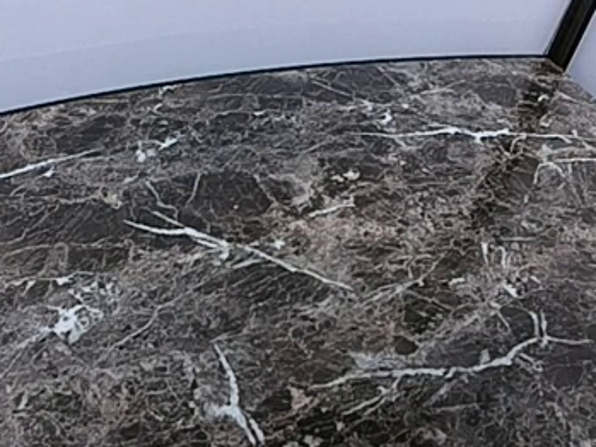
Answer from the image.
greater camera distance (the point at <497, 321>, the point at <282, 369>) ... point at <497, 321>
measured depth of the point at <81, 150> (centimeters) ... 46.3
the point at <485, 415> camera distance (centimeters) ... 35.0
